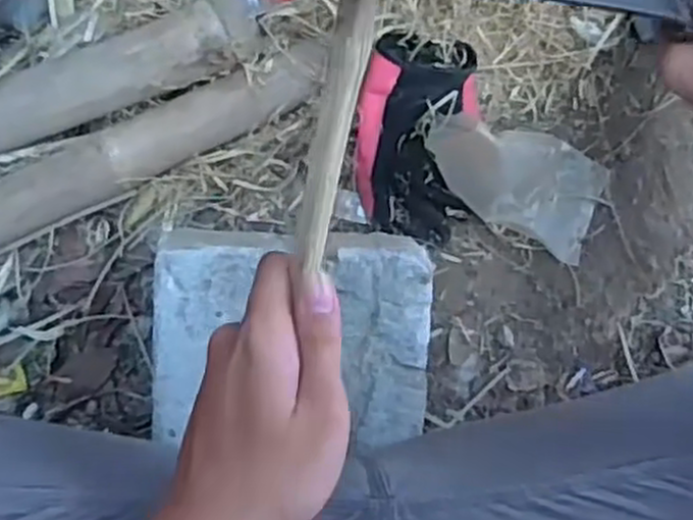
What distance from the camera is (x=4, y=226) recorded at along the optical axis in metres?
0.581

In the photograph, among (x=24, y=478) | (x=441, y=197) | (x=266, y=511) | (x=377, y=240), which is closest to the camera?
(x=266, y=511)

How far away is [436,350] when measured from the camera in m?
0.669

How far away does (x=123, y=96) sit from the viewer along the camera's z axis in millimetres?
585

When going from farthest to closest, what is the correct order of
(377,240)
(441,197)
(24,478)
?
1. (441,197)
2. (377,240)
3. (24,478)

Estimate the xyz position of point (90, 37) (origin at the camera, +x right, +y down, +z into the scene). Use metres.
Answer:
(-0.200, -0.174, 0.612)

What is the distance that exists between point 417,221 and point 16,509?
38.3 cm

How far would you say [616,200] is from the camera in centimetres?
69.1

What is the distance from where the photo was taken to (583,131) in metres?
0.680

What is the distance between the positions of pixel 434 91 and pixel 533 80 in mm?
105

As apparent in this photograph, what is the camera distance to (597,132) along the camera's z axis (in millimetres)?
682

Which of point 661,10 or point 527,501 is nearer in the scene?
point 661,10

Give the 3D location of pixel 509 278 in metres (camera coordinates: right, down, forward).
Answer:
(0.142, 0.016, 0.682)

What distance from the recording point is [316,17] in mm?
598

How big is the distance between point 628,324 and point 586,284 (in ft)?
0.180

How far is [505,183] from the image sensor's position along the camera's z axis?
2.102 ft

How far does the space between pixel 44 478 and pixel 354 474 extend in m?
0.161

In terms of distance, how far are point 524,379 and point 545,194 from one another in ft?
0.532

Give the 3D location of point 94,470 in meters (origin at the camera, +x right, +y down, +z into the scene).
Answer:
(-0.127, 0.106, 0.401)

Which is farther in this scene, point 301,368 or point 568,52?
point 568,52

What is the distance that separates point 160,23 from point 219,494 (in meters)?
0.402

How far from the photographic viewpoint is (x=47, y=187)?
23.13 inches

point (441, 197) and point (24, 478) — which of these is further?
point (441, 197)
